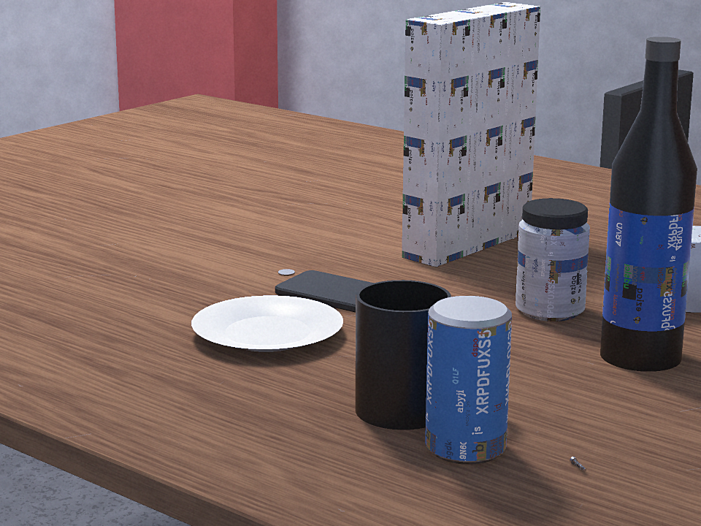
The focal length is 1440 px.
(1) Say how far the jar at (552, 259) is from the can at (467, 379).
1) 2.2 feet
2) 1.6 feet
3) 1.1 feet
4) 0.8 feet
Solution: 3)
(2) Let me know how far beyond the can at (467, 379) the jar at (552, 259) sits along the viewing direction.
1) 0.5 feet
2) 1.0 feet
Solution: 2)
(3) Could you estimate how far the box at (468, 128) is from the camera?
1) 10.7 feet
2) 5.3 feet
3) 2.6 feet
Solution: 2)
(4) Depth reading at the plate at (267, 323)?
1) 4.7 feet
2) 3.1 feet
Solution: 1)
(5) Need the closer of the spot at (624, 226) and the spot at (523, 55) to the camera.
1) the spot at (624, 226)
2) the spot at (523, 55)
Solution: 1)
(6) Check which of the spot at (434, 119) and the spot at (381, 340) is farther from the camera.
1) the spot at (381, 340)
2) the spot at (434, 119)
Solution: 2)
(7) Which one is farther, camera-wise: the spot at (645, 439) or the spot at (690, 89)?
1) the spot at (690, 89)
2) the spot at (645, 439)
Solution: 1)
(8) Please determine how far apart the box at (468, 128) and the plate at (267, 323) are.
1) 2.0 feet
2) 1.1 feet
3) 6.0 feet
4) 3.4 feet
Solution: 2)
